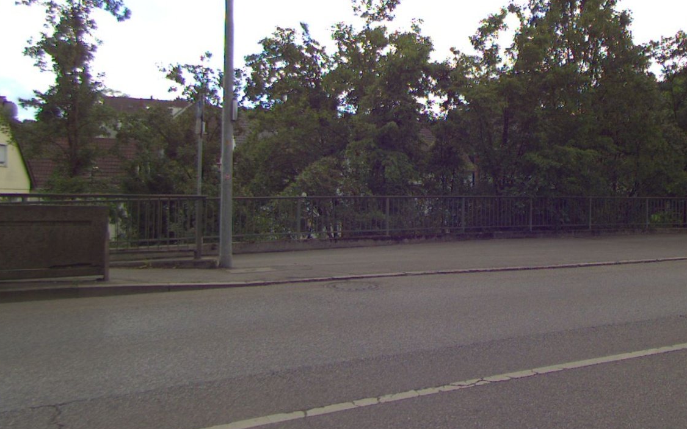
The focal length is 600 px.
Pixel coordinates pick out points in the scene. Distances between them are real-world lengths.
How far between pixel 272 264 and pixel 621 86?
19172 millimetres

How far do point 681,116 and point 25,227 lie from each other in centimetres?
2363

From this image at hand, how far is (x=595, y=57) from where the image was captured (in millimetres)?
19501

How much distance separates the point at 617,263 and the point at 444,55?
13.4m

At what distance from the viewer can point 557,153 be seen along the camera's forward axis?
17788mm

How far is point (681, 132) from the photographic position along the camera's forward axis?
68.8ft

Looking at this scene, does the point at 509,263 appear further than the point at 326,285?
Yes

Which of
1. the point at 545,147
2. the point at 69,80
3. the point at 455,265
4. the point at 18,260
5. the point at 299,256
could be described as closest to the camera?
the point at 18,260

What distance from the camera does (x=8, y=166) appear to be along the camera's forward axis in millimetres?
38388

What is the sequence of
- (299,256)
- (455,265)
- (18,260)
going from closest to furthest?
(18,260)
(455,265)
(299,256)

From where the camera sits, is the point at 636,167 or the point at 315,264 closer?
the point at 315,264

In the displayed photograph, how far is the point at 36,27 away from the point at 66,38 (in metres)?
0.96

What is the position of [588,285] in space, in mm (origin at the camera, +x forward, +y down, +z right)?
(8254, 986, 3495)

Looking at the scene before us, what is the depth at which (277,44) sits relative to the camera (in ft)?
77.7

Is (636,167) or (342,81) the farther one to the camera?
(636,167)

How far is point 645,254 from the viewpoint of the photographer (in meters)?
11.5

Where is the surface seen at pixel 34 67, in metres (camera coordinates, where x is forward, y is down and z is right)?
(15.23, -3.40, -7.31)

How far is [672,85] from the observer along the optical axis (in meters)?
24.4

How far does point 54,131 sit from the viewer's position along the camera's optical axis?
16.3 meters

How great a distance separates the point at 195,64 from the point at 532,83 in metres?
10.5

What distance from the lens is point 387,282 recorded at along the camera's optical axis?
330 inches

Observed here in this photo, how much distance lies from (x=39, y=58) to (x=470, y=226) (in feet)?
40.3

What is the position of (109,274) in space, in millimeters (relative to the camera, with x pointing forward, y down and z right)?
(8374, 751, -3020)
